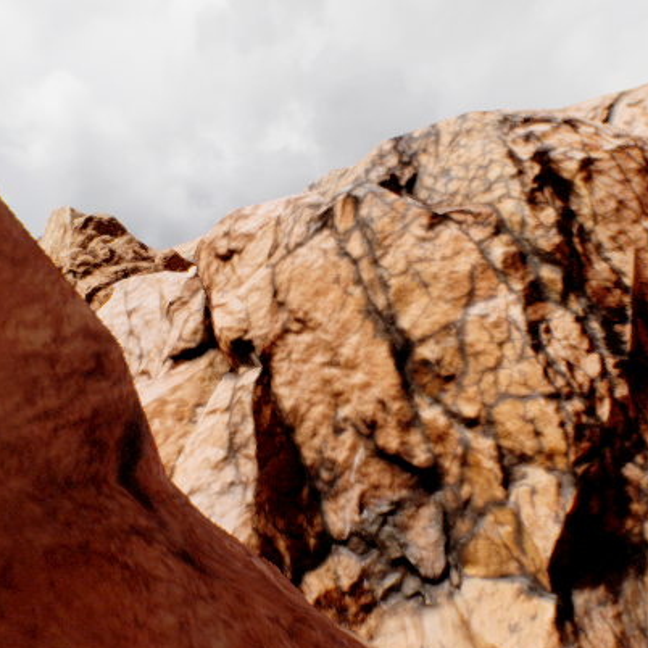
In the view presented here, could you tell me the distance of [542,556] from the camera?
52.2ft

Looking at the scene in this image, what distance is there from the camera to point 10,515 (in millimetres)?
1921

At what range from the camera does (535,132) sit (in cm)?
2057

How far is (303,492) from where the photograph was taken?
63.2ft

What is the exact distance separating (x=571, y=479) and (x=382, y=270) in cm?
903

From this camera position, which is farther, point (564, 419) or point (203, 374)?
point (203, 374)

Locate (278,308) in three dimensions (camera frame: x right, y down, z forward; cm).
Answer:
(-197, -62, 2109)

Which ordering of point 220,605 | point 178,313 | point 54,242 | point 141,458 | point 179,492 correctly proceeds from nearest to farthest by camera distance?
point 220,605, point 141,458, point 179,492, point 178,313, point 54,242

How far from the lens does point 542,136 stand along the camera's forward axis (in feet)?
67.3

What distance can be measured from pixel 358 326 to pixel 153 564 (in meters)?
17.1

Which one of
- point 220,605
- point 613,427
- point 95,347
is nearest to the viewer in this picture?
point 95,347

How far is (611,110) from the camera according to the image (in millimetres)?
57605

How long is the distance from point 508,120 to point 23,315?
22282 mm

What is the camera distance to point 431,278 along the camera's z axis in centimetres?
1858

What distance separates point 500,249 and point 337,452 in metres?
9.34

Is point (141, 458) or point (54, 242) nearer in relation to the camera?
point (141, 458)

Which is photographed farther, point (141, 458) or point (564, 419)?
point (564, 419)

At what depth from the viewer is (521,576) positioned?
15.8 metres

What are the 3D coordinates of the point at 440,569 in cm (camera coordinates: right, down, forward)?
(386, 833, 1796)

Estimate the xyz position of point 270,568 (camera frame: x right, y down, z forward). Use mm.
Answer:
(-679, 2954, 6215)

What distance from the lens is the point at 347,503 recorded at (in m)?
19.2

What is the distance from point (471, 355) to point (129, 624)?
16.5 meters

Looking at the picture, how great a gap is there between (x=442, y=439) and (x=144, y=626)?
16527 millimetres
